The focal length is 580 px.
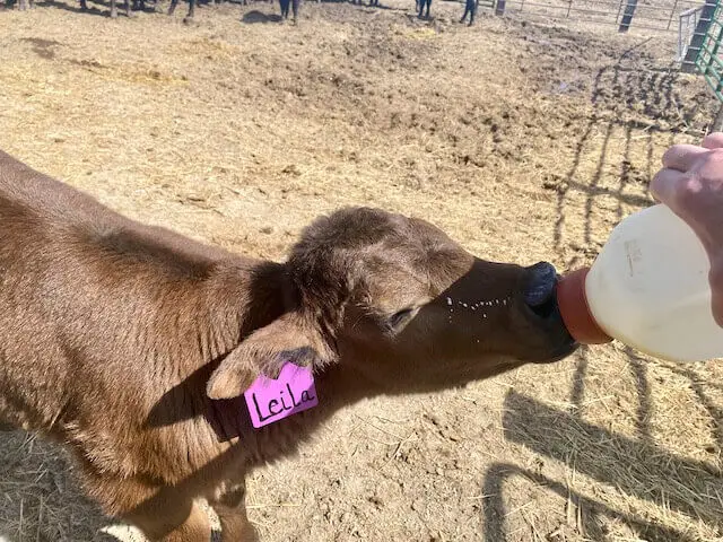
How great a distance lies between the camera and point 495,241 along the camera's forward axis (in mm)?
5625

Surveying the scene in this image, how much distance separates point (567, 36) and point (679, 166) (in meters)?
15.9

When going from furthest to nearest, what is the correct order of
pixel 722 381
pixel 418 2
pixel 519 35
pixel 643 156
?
1. pixel 418 2
2. pixel 519 35
3. pixel 643 156
4. pixel 722 381

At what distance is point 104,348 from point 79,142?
5.31 metres

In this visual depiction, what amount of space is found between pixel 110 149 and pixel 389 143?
11.1 ft

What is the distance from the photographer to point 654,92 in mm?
10719

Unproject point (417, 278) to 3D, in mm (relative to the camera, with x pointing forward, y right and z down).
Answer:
(2191, 210, 28)

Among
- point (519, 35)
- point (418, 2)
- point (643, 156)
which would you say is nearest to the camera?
point (643, 156)

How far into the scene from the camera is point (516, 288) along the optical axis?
2133mm

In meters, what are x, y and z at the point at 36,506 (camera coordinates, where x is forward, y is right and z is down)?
(3.19, -1.77, 1.29)

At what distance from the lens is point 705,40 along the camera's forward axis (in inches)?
464

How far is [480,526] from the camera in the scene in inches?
127

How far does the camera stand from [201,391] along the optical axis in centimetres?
239

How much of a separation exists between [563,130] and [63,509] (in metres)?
7.70

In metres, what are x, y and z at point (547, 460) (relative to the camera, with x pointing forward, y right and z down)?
(3.58, 1.14, 1.16)

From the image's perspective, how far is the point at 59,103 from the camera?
308 inches

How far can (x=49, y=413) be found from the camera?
97.6 inches

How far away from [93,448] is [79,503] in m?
1.08

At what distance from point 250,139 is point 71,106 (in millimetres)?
2508

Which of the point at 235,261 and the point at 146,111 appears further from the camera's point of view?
the point at 146,111

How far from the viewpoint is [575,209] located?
634 cm

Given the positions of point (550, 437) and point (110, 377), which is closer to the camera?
point (110, 377)

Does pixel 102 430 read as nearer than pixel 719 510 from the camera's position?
Yes
